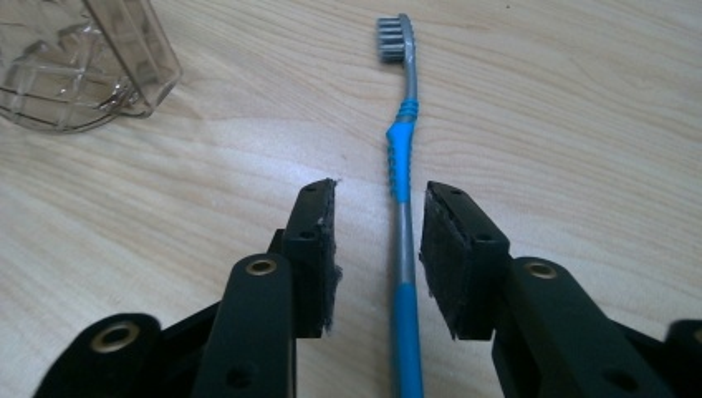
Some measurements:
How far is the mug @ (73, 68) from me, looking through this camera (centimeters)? That's 15.5 centimeters.
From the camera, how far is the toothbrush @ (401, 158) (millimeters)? Close to 142 millimeters.
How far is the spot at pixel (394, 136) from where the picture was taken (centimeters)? The camera is 14.8 centimeters from the spot at pixel (394, 136).
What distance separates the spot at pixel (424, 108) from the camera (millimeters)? Close to 169 millimeters.
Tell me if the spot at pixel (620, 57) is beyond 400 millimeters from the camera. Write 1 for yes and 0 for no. 0
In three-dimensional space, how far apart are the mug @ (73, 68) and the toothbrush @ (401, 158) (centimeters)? Just about 14.6 centimeters.
